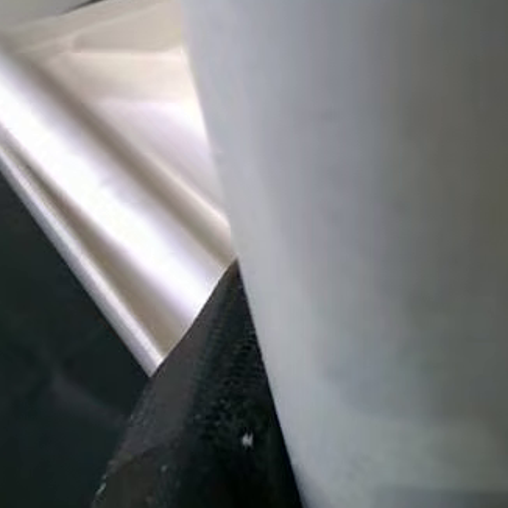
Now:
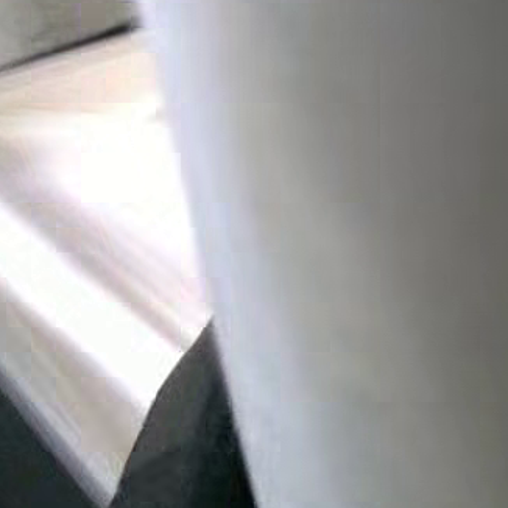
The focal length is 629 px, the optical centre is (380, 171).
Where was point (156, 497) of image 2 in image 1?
on the gripper
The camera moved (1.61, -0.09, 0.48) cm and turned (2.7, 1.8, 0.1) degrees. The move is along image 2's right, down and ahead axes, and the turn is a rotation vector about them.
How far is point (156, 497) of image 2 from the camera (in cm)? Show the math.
Match in image 1: it moves with the camera, so can't triangulate
Depth by eye ≈ 6.0 cm
